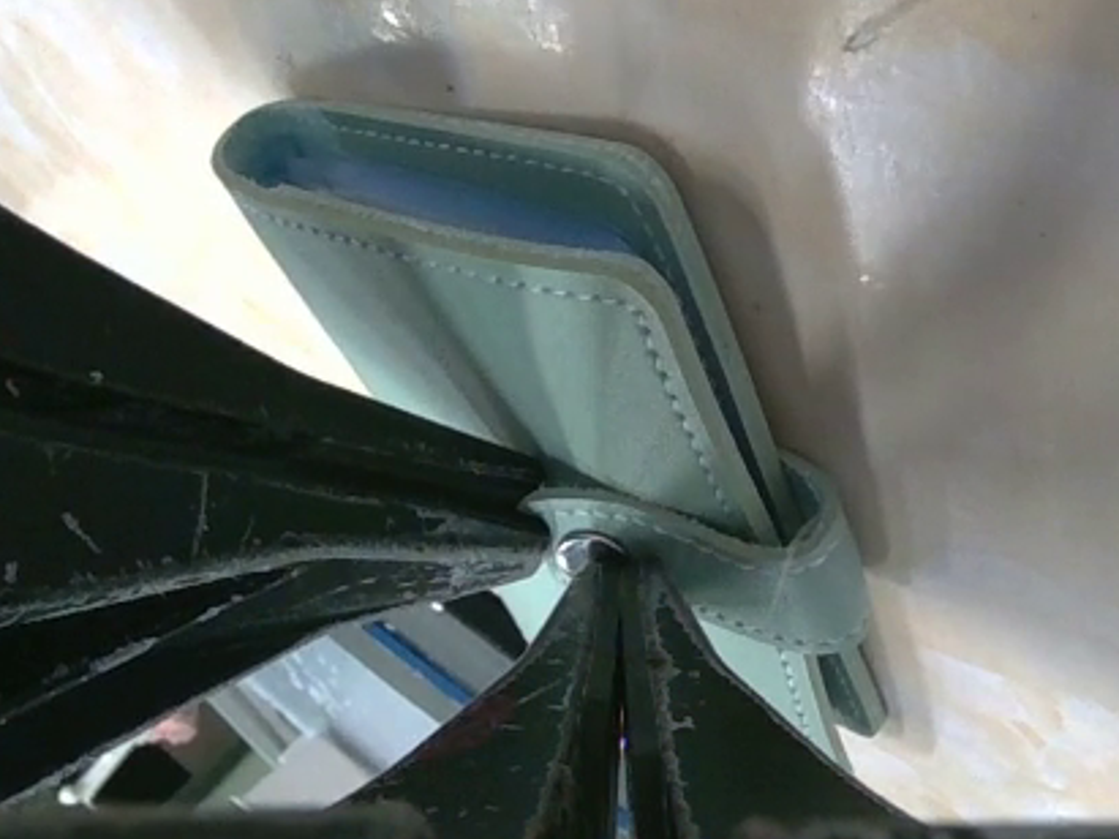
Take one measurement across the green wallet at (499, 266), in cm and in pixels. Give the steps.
True size ≈ 8.5 cm
Edge pixels: (292, 101), (857, 550)
Size in the image = √((857 − 292)² + (550 − 101)²) = 722 px
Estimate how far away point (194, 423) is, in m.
0.11
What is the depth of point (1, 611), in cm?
8.8
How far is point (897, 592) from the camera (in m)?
0.15
